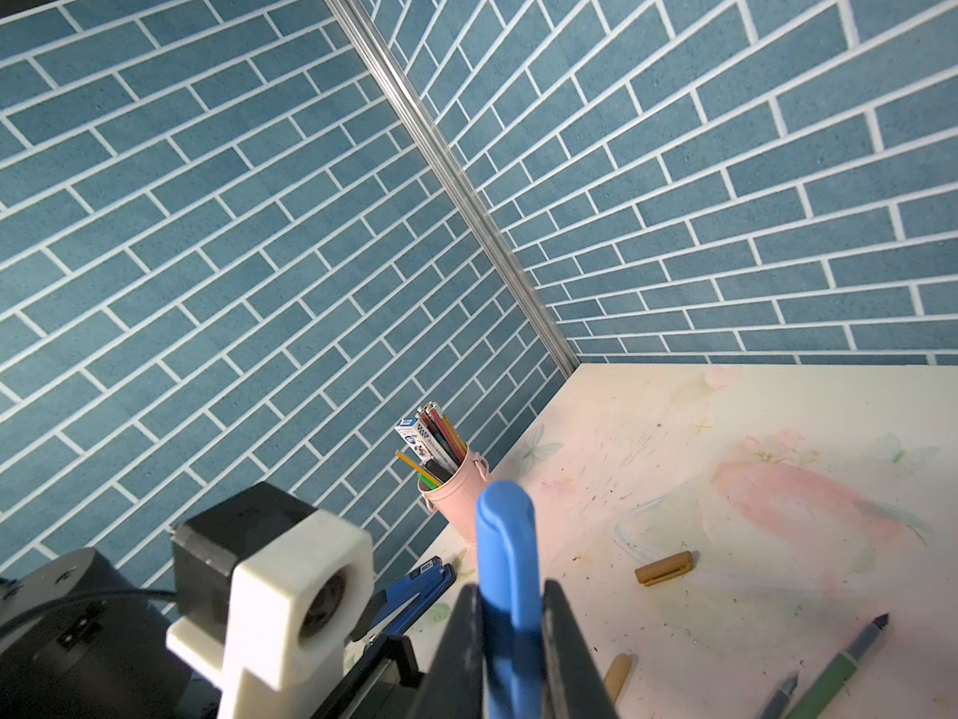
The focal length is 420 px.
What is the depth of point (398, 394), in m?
0.72
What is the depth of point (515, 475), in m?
0.70
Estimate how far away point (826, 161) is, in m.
0.39
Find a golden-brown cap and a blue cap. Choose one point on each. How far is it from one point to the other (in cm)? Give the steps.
Golden-brown cap: pixel (663, 568), depth ≈ 41.4 cm
Blue cap: pixel (505, 541), depth ≈ 8.2 cm
Offset in the image plane ≈ 22.5 cm
Depth offset = 41.4 − 8.2 = 33.2 cm
Total distance = √(offset in the image plane² + depth offset²) = √(22.5² + 33.2²) = 40.1 cm
